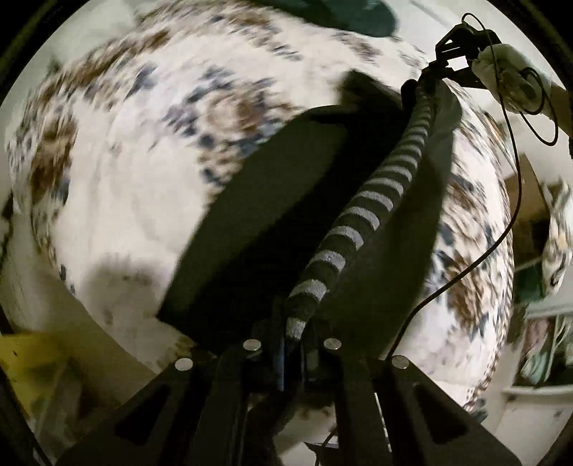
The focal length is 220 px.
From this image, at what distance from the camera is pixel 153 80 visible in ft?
0.746

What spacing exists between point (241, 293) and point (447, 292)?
293 mm

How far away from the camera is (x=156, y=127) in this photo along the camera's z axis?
8.40 inches

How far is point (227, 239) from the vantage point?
0.690ft

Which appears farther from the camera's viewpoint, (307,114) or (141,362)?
(307,114)

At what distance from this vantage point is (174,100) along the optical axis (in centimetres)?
22.9

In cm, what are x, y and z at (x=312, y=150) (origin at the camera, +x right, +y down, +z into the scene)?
(3.1, -11.6, 25.8)

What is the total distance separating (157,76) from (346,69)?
1.241 feet

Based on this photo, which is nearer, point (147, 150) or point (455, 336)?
point (147, 150)

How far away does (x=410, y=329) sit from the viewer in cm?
23.3

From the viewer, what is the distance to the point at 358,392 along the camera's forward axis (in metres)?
0.051

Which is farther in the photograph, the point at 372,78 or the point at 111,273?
the point at 372,78

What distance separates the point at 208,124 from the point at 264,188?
4.57 inches

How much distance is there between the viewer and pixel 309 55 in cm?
33.9

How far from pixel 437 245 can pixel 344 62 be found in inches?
17.37

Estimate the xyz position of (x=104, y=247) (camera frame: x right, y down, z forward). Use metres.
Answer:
(-0.205, 0.005, 0.182)

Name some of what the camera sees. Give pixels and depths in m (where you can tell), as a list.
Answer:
- black cable (505, 234)
- flower-print bed (125, 161): 0.198 m

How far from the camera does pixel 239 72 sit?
0.273 metres
